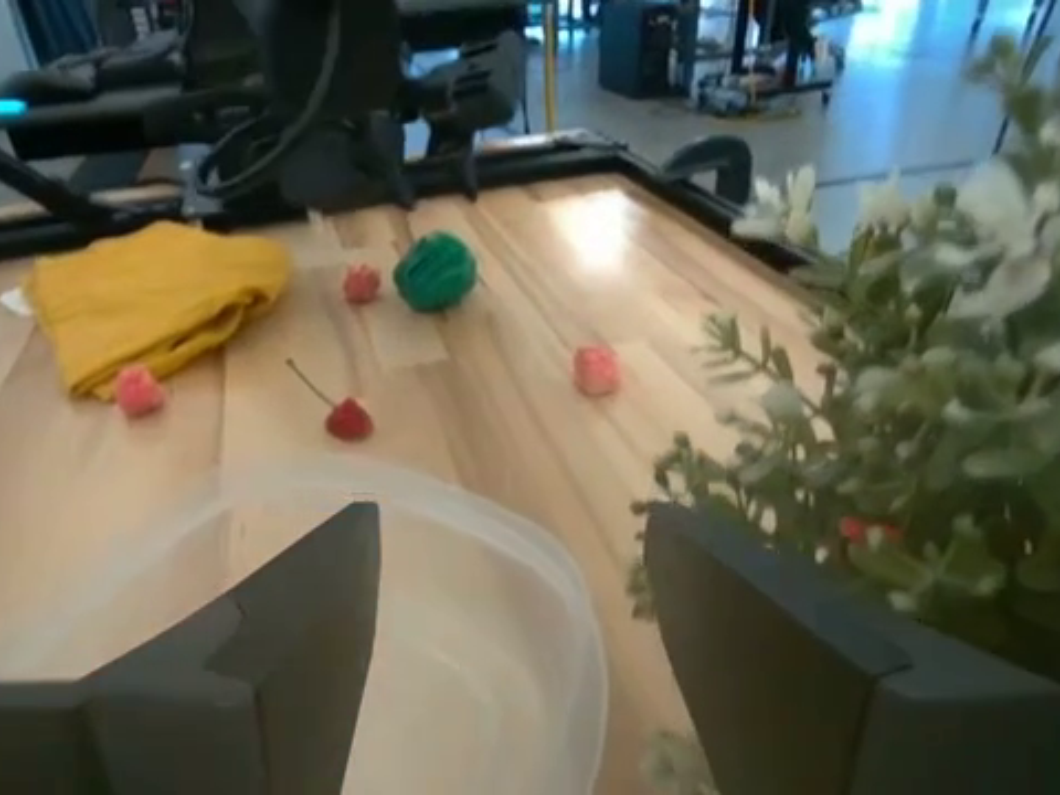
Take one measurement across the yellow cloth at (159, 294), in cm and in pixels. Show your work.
Real size ≈ 16.8 cm
Endpoints: (49, 339), (283, 245)
Size in the image = sqrt((283 - 49)^2 + (339 - 245)^2) = 252 px
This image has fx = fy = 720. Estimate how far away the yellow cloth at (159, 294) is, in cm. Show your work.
Distance = focal length * real size / size in the image = 720 * 16.8 / 252 = 48.0 cm
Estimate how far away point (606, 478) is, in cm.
34.0
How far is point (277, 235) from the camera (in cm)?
64.2
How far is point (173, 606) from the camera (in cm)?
29.0
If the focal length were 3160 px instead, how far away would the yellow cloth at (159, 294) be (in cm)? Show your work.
Distance = focal length * real size / size in the image = 3160 * 16.8 / 252 = 210.7 cm
